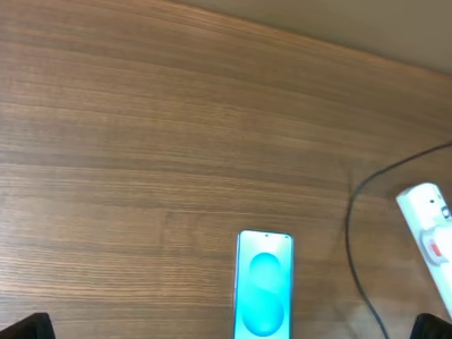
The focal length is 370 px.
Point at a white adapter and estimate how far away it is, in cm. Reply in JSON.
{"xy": [445, 243], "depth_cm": 46.5}
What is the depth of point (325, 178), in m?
0.498
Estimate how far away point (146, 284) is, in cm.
39.9
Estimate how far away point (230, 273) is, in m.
0.429
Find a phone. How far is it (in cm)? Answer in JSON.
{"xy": [264, 252], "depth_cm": 43.9}
